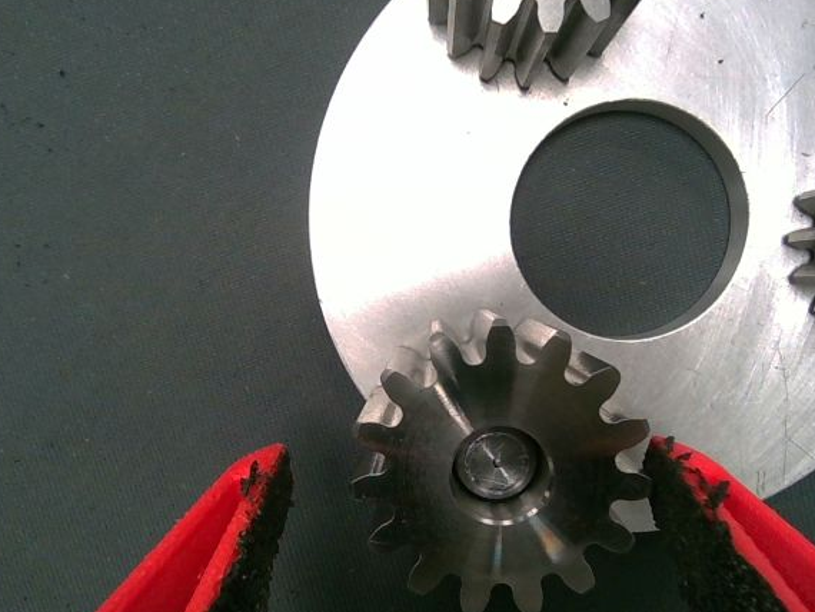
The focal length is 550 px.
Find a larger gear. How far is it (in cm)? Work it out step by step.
Pixel: (501, 474)
Endpoints: (501, 318), (501, 584)
Span in the image = 584 - 318 = 266 px
True span ≈ 4.4 cm
Depth = focal length · true span / span in the image = 550 · 4.4 / 266 = 9.1 cm
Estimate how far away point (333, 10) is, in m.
0.12
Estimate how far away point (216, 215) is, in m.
0.12
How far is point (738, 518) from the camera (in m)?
0.08
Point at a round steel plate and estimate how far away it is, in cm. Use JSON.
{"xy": [415, 196], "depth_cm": 11.8}
